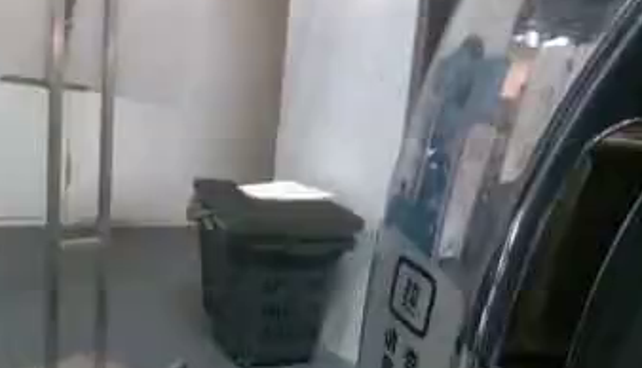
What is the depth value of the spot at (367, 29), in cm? 174.6 cm.
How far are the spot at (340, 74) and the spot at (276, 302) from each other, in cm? 67.0 cm.
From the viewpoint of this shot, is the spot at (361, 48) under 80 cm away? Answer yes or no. No.
